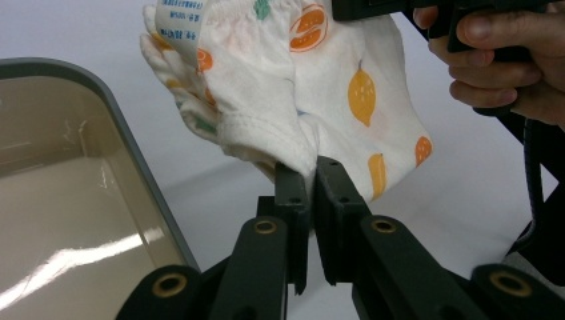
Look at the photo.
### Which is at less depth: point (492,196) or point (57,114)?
point (57,114)

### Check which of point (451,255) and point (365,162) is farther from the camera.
point (451,255)

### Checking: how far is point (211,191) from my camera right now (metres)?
roughly 0.267 m

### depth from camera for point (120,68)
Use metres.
roughly 0.294 m

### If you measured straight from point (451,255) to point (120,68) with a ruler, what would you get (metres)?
roughly 0.422 m

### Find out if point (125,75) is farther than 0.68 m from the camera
no

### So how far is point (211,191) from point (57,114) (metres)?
roughly 0.128 m

